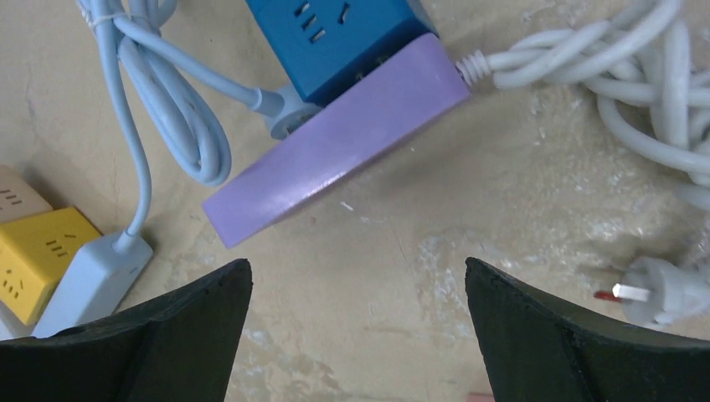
How far must the jaws travel forward to reach the level of the lilac power strip at (335, 155)?
A: 0.05 m B: 0.10 m
Answer: A: 0.05 m
Checking alignment with the lilac power strip at (335, 155): does the arm go left or right?
A: right B: left
Answer: B: left
